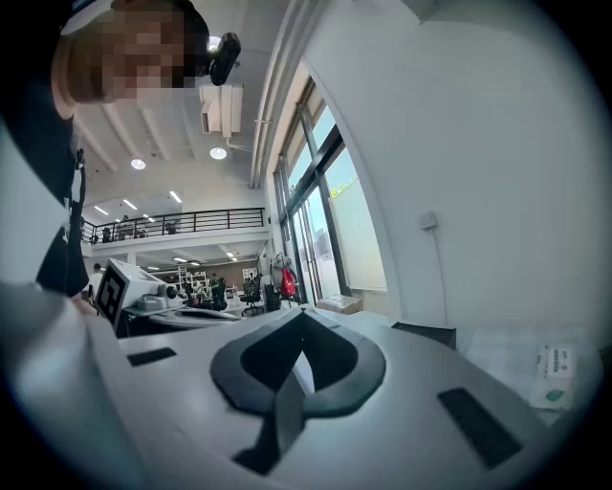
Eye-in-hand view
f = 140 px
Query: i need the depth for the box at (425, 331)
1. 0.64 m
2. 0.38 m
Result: 2
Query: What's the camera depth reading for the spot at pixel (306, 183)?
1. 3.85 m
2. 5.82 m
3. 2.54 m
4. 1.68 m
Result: 3
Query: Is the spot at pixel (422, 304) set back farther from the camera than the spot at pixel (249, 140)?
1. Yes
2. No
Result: 2
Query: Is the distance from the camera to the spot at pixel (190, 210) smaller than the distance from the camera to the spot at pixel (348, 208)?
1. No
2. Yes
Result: 1
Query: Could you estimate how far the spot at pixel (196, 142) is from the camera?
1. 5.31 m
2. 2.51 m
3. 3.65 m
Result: 3
